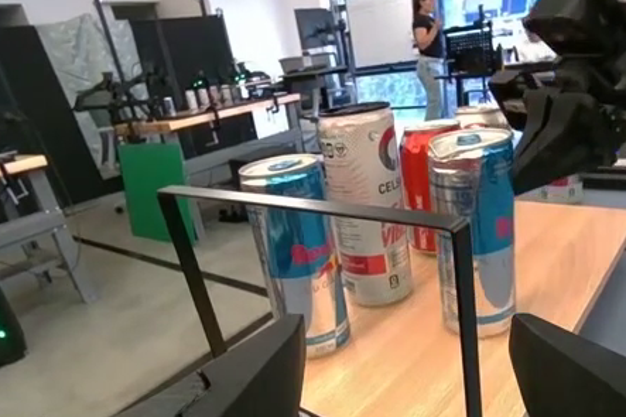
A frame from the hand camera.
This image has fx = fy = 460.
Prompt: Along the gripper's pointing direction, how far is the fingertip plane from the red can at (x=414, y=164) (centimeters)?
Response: 33.6 centimeters more.

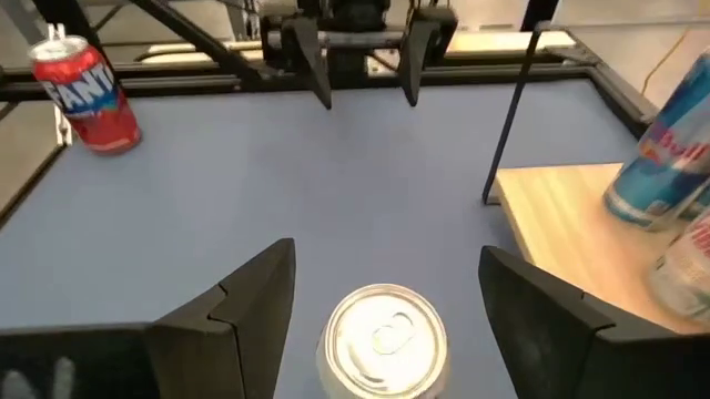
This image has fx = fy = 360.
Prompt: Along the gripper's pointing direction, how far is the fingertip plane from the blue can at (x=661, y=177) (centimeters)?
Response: 15.4 centimeters more.

